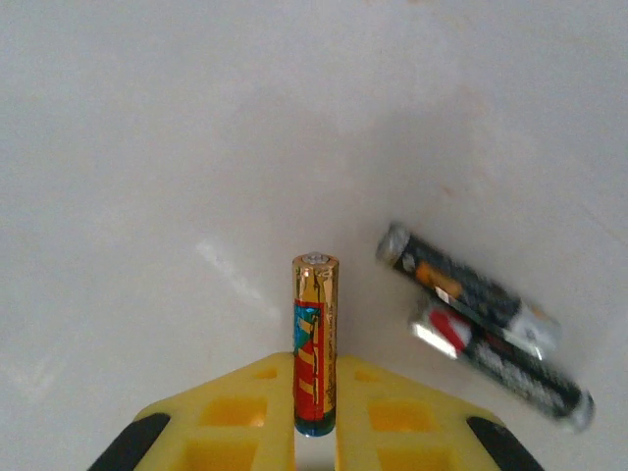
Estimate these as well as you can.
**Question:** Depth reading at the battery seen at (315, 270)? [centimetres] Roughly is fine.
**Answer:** 8 cm

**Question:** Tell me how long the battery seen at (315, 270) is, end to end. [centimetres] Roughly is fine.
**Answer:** 4 cm

